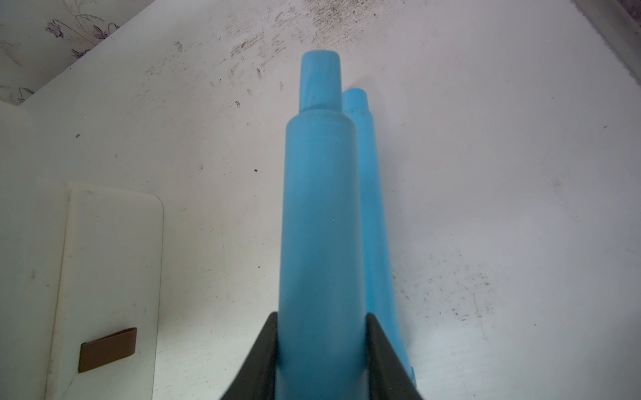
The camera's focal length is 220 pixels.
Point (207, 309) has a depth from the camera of 22.4 cm.
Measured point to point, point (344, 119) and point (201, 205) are 21.1 cm apart.
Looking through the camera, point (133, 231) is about 22.1 cm away.
